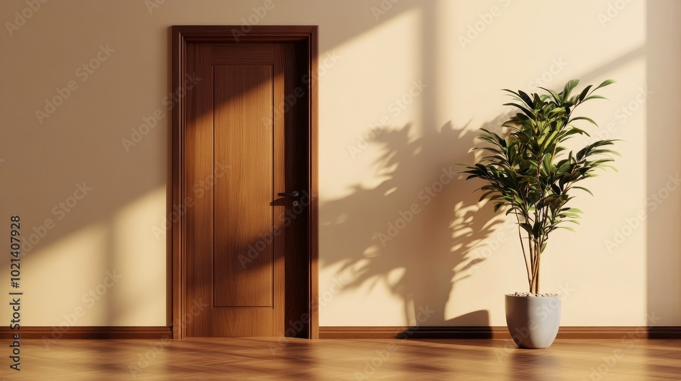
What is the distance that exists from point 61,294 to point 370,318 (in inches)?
82.2

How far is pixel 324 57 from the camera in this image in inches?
167

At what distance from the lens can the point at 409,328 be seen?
4188 mm

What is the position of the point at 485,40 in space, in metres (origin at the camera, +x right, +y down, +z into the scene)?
(0.99, -1.03, 4.23)

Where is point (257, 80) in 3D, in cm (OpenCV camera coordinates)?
(-58, -77, 432)

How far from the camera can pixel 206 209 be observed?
429cm

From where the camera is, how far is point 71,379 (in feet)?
9.84

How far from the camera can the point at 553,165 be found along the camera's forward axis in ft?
12.5

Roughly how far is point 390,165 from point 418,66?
0.71 metres

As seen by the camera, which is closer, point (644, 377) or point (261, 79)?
point (644, 377)

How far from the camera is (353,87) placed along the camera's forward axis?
166 inches

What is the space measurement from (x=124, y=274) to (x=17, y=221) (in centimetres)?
81

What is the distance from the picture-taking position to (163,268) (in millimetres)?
4207

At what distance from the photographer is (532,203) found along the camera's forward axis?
3.84m

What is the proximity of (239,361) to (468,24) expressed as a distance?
265 cm

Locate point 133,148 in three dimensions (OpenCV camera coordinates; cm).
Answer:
(-141, -28, 422)

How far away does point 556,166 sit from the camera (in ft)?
12.5

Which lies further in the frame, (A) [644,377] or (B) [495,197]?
(B) [495,197]

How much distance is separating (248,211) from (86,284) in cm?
120

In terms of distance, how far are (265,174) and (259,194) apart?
0.47 feet
